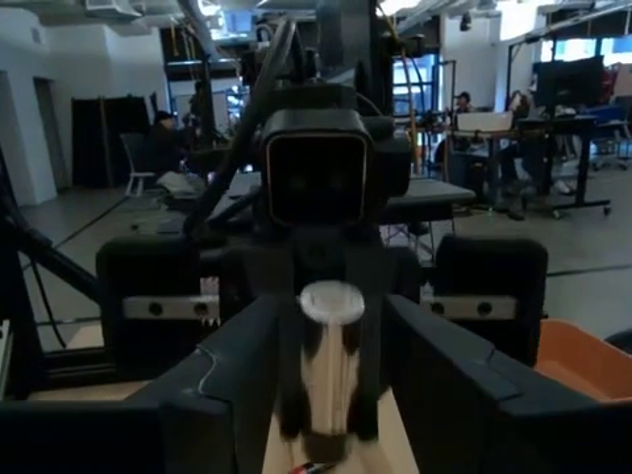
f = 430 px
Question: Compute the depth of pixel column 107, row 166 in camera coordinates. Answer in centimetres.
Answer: 536.5 cm.

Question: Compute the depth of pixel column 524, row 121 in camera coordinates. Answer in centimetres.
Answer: 427.9 cm.

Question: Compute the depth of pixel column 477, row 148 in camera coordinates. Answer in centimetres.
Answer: 489.7 cm.

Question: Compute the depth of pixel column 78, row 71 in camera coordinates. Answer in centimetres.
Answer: 525.4 cm.

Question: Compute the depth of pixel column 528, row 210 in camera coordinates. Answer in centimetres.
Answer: 448.0 cm.

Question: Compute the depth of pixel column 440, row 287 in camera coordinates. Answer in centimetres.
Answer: 19.2 cm.

